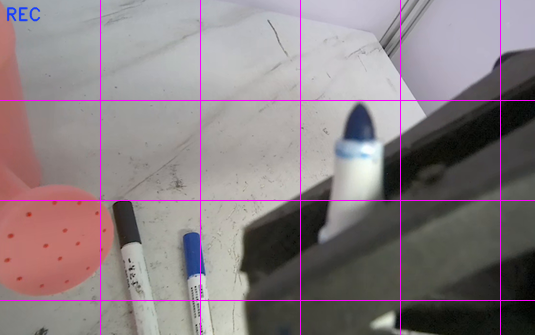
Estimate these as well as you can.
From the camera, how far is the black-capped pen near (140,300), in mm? 239
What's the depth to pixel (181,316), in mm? 256
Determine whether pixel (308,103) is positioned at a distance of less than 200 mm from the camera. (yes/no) no
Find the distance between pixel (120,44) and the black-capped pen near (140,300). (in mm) 255
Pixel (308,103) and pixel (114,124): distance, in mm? 238
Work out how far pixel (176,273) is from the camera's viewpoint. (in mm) 272
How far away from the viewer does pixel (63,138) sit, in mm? 302
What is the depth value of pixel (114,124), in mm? 328
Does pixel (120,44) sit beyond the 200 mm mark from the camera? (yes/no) yes
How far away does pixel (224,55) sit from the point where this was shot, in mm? 443
